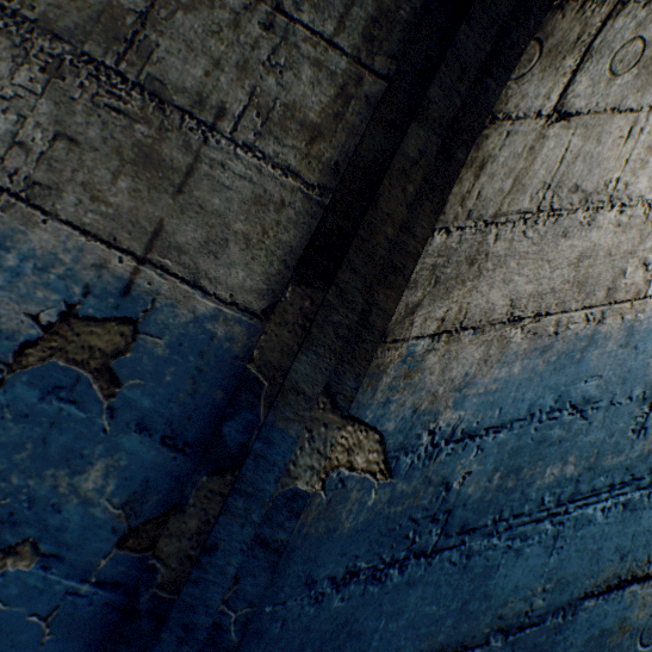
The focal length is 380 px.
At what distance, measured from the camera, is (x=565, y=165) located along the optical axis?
1.08 meters

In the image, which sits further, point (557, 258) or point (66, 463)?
point (557, 258)

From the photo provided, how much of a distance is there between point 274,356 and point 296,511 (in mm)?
354

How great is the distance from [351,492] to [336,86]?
100 centimetres

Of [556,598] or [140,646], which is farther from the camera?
[556,598]

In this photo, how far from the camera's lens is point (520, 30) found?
93 centimetres

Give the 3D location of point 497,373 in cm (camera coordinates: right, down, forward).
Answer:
(46, 13, 103)

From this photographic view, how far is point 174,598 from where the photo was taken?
2.66 ft

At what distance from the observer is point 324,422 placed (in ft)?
2.91

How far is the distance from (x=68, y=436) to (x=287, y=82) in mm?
943

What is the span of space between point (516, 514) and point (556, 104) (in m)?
1.12

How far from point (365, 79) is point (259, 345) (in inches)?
27.8

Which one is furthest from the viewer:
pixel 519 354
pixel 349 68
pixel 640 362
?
pixel 640 362

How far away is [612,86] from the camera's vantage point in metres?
1.08

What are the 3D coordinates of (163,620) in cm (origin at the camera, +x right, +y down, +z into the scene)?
(-34, 62, 81)

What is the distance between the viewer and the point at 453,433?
39.4 inches

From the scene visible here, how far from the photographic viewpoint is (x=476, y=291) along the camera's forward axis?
1018 millimetres

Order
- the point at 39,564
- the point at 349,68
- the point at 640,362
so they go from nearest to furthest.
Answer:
1. the point at 39,564
2. the point at 349,68
3. the point at 640,362

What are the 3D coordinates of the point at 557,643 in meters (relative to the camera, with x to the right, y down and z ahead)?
(0.62, 0.86, 1.06)

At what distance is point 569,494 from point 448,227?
0.80 m

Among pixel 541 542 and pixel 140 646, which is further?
pixel 541 542

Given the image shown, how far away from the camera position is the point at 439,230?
997 mm

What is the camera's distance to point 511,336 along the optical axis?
1.04 metres
